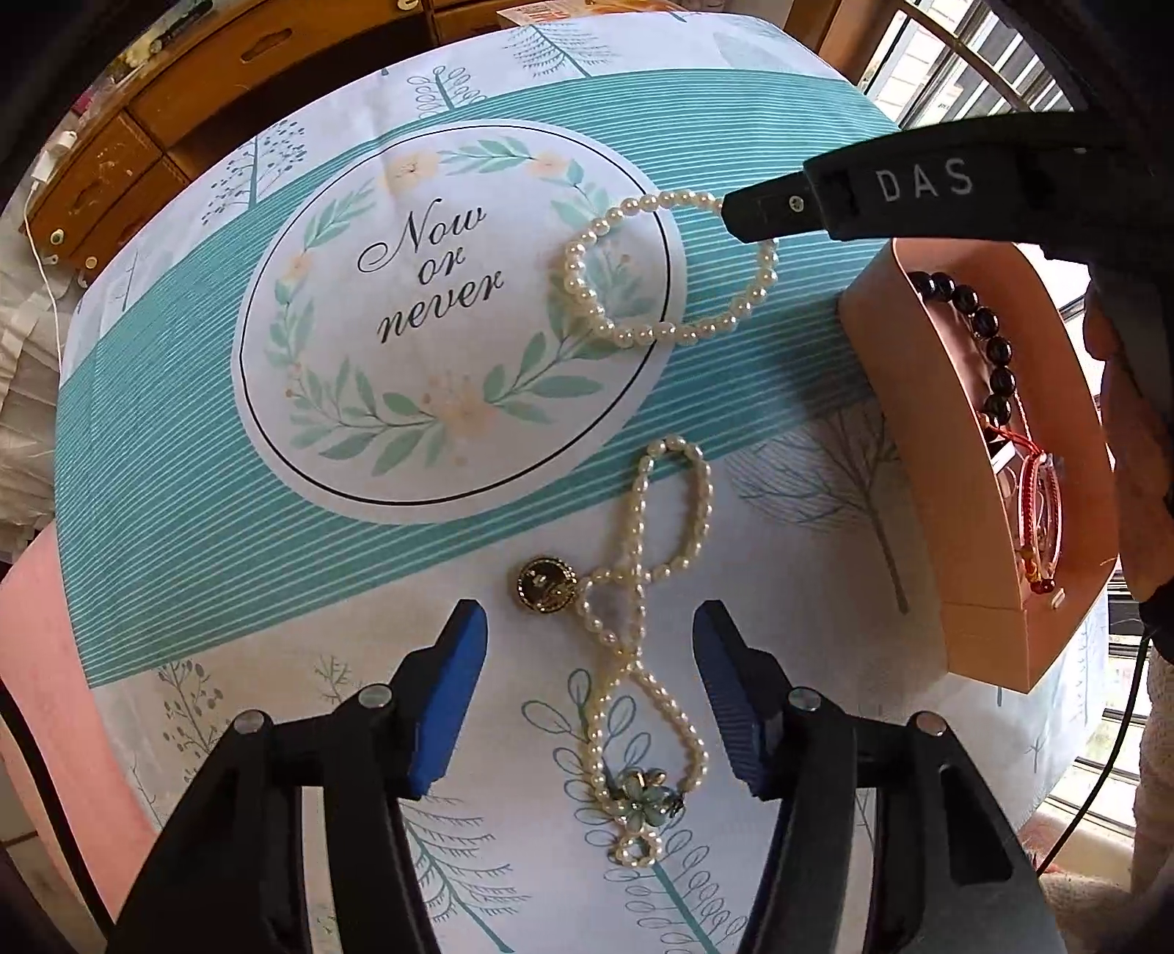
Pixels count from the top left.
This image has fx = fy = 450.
what depth is the gold round brooch at column 544, row 584 at
[m]

0.141 m

Set the gripper width for the gold round brooch at column 544, row 584: how wide is it in m?

0.020 m

Between the peach box at column 946, row 456 and the gold round brooch at column 544, row 584, how far is it in m?

0.150 m

Tell me the distance from the viewpoint to the green flower clasp at column 644, row 800. [m]

0.135 m

what depth is the peach box at column 946, row 456 at
[m]

0.124 m

